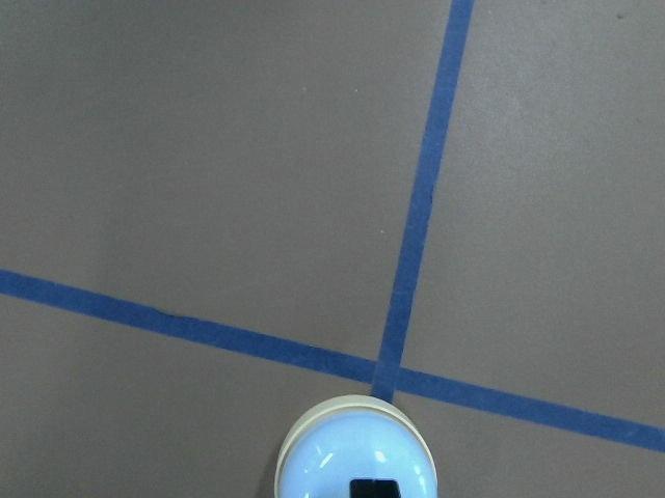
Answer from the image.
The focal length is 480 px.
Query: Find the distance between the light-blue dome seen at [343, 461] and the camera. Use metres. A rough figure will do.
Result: About 0.17 metres.
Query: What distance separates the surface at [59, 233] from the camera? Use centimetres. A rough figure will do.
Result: The camera is 21 centimetres from the surface at [59, 233].
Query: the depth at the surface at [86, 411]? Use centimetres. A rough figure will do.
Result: Somewhere near 20 centimetres.
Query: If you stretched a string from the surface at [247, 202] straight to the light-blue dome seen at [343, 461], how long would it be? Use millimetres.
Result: Close to 112 millimetres.
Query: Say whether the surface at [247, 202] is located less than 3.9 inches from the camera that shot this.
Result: No.
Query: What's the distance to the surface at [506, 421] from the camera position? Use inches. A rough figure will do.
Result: Estimated at 8 inches.
